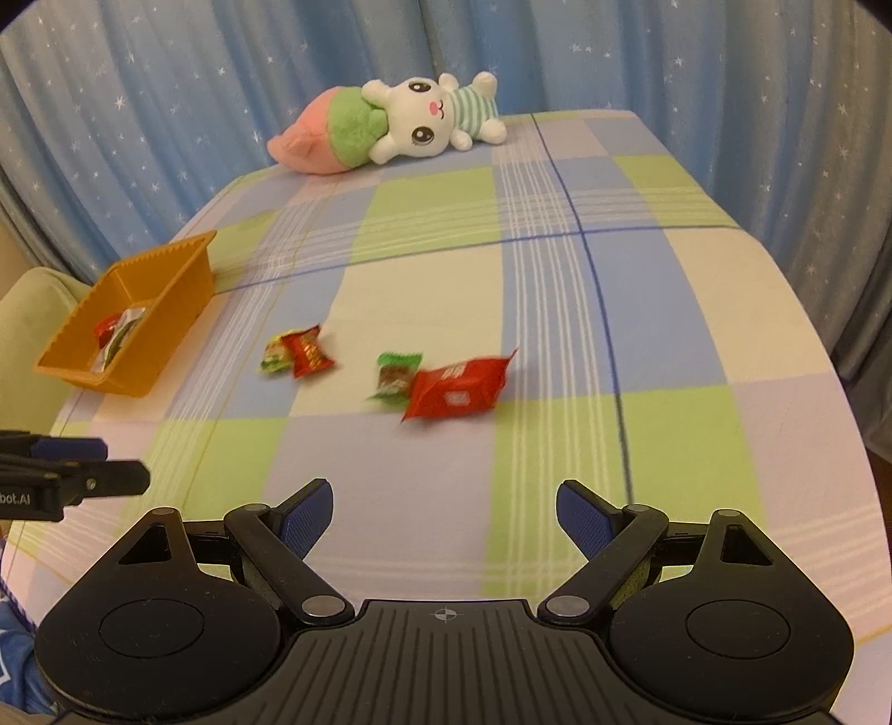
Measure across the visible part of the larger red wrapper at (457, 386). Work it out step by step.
Real span ≈ 3.0 cm
Opposite edges: (454, 365), (463, 415)
Span in pixels = √((463 - 454)² + (415 - 365)²) = 51 px
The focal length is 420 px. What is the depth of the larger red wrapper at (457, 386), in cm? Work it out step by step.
Depth = focal length · real span / span in pixels = 420 · 3.0 / 51 = 24.7 cm
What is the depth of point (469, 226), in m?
0.383
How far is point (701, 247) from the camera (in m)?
0.299
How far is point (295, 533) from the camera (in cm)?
9.7
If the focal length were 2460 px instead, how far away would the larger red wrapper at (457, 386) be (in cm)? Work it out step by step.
Depth = focal length · real span / span in pixels = 2460 · 3.0 / 51 = 144.7 cm
